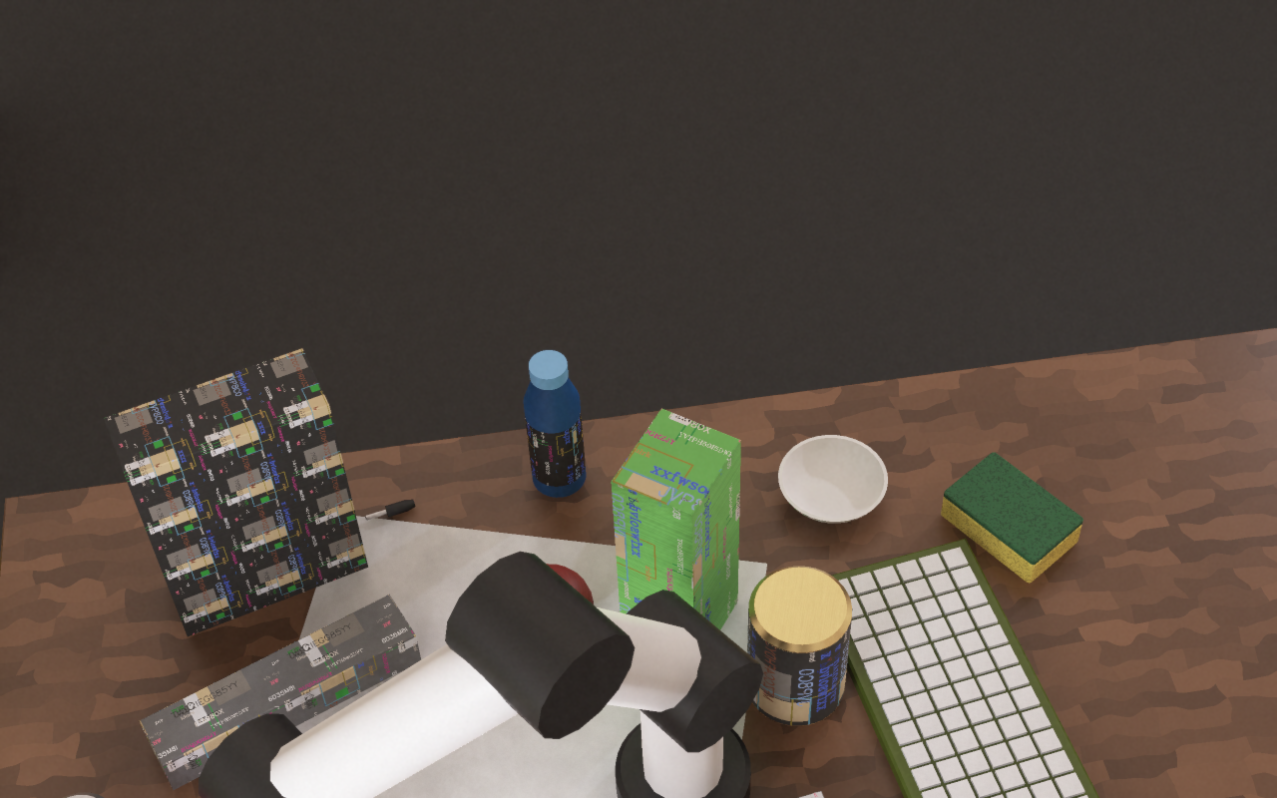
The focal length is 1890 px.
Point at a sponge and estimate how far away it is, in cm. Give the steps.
Position in the image: (1012, 517)
Endpoints: (961, 477), (1061, 555)
Apparent span = sqrt((1061 - 961)**2 + (555 - 477)**2) = 127 px
Real span ~ 9.9 cm
Depth = focal length * real span / apparent span = 1890 * 9.9 / 127 = 147.3 cm
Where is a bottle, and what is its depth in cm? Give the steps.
Position in the image: (554, 426)
Endpoints: (525, 426), (581, 421)
Apparent span = sqrt((581 - 525)**2 + (426 - 421)**2) = 56 px
Real span ~ 4.4 cm
Depth = focal length * real span / apparent span = 1890 * 4.4 / 56 = 148.5 cm
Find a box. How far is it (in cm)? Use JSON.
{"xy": [679, 517], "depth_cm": 129.8}
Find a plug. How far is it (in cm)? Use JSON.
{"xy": [394, 509], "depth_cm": 154.3}
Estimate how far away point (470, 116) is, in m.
2.89
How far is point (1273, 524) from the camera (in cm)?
151.9
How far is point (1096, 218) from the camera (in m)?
2.71
